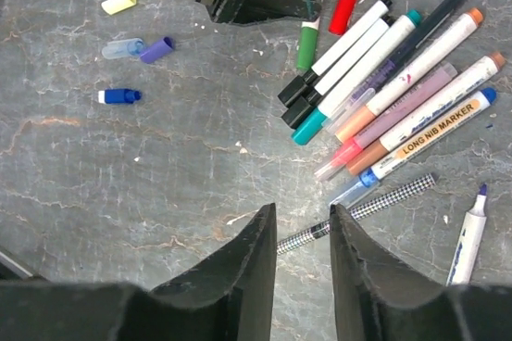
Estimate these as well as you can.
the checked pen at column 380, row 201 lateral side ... right
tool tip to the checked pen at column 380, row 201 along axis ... 80 mm
